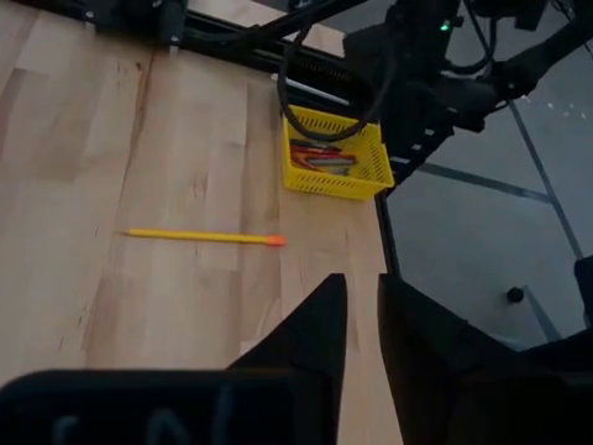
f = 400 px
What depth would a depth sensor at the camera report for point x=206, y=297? 0.43 m
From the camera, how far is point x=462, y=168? 2.12 m
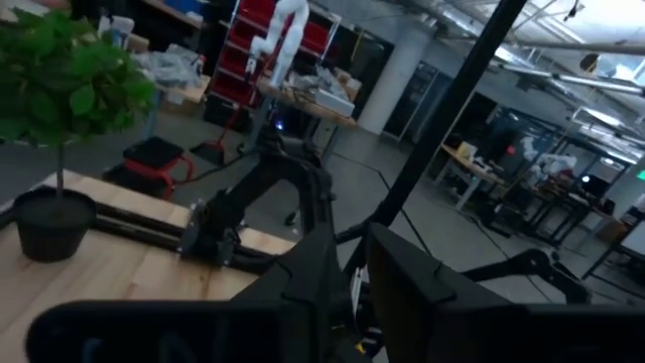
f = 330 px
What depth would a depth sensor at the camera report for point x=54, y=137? 0.45 m
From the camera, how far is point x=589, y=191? 5.05 m
